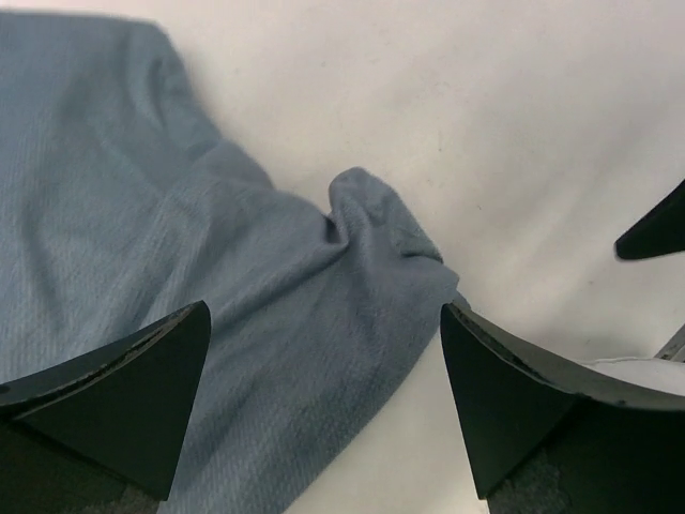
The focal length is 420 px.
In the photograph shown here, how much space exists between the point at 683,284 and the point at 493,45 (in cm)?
30.8

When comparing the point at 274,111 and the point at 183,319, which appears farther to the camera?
the point at 274,111

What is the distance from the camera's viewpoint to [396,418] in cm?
38.4

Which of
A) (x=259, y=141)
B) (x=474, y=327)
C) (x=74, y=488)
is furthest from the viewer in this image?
(x=259, y=141)

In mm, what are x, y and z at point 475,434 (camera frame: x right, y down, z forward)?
(37, 47, 113)

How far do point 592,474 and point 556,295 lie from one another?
15.15 inches

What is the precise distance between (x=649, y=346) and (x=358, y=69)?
0.396 m

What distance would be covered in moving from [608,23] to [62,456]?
575mm

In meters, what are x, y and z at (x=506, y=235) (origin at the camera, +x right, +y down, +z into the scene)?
(0.163, -0.026, 0.410)

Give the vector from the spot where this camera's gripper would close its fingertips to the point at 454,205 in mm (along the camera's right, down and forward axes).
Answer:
(116, -72, 261)

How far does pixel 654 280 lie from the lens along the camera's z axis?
0.414 metres

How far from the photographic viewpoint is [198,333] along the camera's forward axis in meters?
0.138

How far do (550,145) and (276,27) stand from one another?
301 millimetres

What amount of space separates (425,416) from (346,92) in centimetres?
31.9

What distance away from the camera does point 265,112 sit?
40.9cm

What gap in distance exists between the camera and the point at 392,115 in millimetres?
417

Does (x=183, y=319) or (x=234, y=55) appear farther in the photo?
(x=234, y=55)

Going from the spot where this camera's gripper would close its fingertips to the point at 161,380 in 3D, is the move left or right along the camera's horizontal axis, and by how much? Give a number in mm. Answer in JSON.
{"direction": "left", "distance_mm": 42}

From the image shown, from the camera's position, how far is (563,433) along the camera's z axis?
0.068 m

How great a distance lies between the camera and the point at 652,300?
41.2 cm

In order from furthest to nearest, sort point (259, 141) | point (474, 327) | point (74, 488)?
point (259, 141), point (474, 327), point (74, 488)

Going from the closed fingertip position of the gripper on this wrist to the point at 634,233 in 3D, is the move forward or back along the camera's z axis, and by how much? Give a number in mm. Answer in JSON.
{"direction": "forward", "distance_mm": 63}

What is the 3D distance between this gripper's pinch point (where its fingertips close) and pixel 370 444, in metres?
0.276

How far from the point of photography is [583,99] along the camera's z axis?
43.1 centimetres

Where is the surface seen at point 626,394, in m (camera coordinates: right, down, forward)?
(0.048, 0.022, 0.070)

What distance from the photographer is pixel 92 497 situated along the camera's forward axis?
0.263 ft

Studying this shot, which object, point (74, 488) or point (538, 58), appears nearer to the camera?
point (74, 488)
